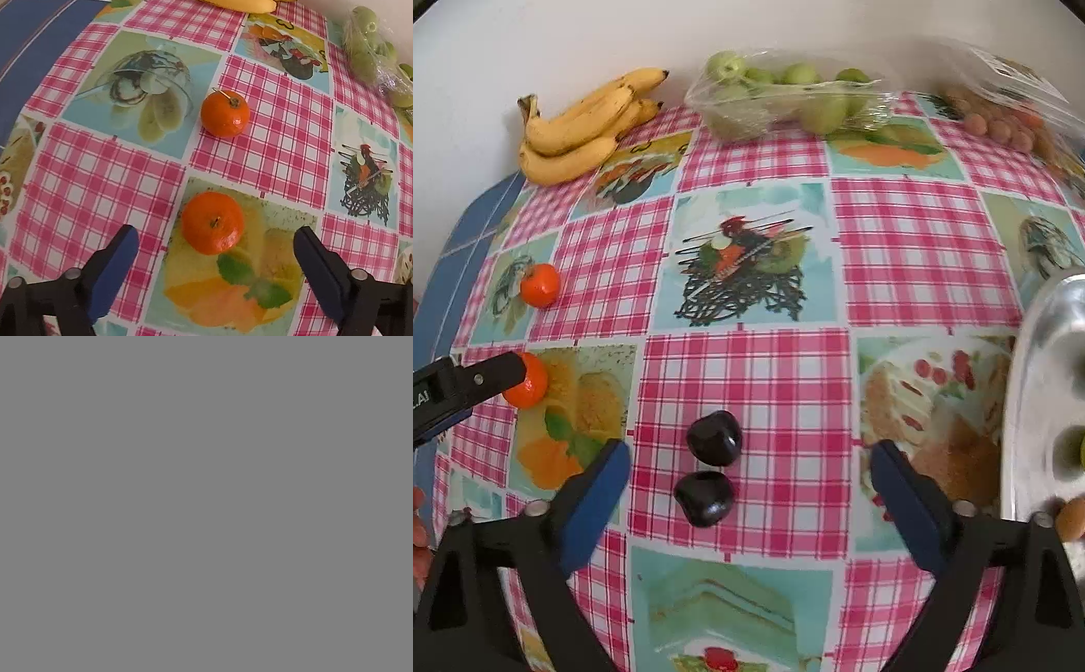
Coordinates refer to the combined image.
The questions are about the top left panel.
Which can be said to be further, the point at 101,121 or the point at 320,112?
the point at 320,112

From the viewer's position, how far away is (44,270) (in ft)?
0.40

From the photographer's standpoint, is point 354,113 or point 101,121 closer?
point 101,121

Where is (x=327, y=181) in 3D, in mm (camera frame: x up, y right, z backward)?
(-12, 108, -180)

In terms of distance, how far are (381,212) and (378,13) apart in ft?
1.04

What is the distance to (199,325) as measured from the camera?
0.431ft

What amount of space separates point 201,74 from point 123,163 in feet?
0.34

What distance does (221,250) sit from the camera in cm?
12.9

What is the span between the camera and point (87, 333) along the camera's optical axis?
0.04m

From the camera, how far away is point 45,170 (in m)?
0.14

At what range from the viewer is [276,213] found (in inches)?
6.48

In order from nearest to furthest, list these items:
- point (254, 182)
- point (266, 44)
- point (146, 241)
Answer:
point (146, 241), point (254, 182), point (266, 44)

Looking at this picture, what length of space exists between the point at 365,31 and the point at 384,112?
0.12 meters

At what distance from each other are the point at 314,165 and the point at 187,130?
11.3 centimetres

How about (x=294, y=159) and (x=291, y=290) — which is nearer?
(x=291, y=290)

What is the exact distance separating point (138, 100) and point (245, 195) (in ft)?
0.38

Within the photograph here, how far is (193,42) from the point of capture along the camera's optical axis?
0.655 ft

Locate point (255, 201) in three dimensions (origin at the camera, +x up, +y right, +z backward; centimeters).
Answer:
(-2.5, 3.7, -16.5)

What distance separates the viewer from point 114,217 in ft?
0.48

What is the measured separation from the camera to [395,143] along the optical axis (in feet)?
0.69

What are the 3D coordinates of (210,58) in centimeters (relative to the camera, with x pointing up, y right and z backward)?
(10.4, 0.3, -19.6)

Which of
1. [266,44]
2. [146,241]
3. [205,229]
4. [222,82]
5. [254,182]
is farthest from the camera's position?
[266,44]
